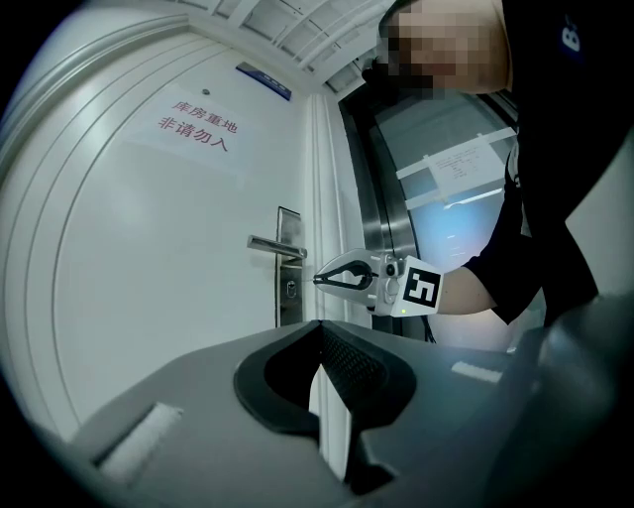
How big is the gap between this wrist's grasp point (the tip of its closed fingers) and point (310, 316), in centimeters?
25.9

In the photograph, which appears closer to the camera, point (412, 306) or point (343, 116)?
point (412, 306)

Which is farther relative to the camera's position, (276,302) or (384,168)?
(384,168)

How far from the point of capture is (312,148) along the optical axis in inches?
19.25

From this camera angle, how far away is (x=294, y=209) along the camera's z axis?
0.41 metres

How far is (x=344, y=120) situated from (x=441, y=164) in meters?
0.74

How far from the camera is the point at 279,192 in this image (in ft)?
1.25

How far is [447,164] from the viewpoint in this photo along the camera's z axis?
19.53 inches

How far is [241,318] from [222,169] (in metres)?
0.32

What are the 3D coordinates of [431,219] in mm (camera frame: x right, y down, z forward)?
(482, -137, 543)

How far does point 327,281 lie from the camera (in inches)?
8.92

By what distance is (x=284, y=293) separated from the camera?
1.055 ft

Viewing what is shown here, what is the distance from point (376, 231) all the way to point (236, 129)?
1.962ft

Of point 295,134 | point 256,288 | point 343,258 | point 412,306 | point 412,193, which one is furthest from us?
point 412,193

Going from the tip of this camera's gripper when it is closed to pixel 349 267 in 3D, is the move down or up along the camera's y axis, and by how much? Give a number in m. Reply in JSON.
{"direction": "up", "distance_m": 0.028}

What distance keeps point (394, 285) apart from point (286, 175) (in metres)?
0.40

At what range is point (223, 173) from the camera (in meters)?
0.28

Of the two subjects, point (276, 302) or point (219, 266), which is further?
point (276, 302)

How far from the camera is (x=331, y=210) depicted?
1.473 ft

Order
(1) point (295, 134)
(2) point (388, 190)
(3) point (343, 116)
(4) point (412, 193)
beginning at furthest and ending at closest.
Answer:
(3) point (343, 116), (2) point (388, 190), (4) point (412, 193), (1) point (295, 134)

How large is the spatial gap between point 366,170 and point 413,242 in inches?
16.41

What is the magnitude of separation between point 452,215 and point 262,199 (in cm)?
69.7

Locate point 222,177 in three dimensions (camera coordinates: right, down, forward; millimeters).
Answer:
(-212, -164, 275)

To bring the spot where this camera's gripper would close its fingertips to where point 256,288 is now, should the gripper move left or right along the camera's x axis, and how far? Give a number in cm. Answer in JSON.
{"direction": "left", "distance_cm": 13.7}

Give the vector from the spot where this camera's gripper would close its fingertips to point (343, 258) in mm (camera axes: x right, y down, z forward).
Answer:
(31, -43, 126)

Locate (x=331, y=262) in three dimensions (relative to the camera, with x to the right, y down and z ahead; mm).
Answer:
(20, 17, 234)

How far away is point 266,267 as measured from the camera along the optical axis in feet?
1.03
